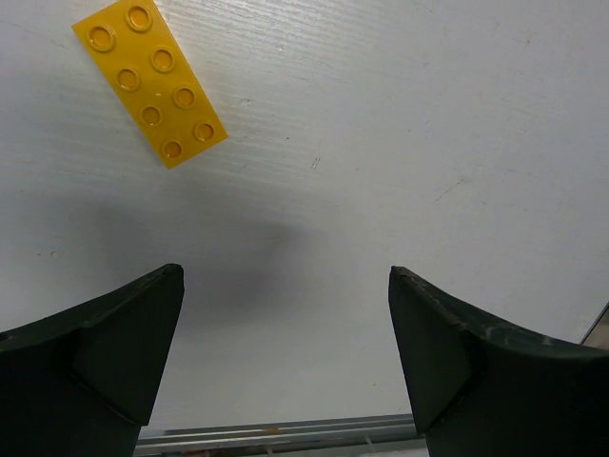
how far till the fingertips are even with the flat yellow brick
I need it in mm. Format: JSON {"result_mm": 60}
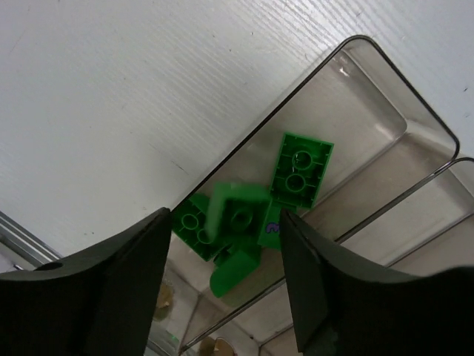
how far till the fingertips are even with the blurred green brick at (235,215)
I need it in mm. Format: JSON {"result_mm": 28}
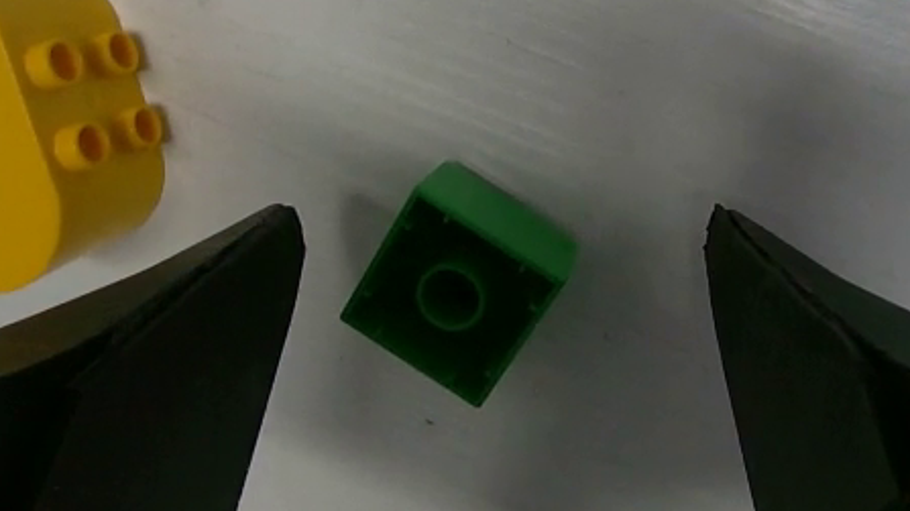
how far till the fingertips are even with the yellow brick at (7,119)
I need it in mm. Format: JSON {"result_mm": 10}
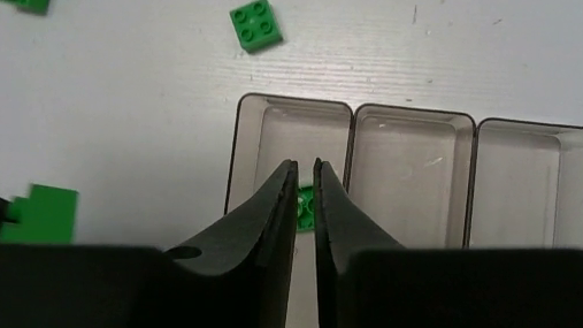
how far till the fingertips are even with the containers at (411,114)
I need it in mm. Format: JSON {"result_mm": 144}
